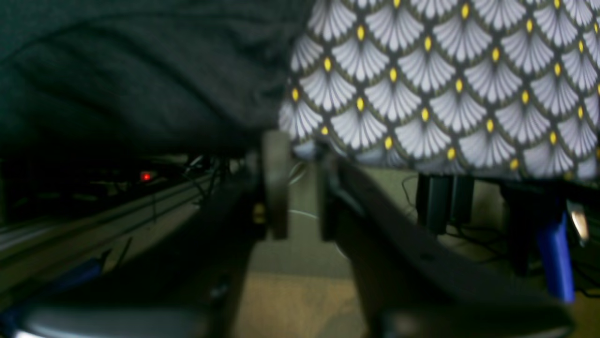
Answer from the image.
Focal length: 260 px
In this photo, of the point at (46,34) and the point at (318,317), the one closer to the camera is the point at (46,34).
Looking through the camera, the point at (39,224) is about 29.3 cm away.
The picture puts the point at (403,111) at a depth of 15.4 cm.
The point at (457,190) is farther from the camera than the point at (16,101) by 68.9 cm.
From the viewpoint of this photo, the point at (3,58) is 14.5 cm away.
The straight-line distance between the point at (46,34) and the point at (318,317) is 104.6 cm.
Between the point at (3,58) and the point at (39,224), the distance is 23.5 cm.
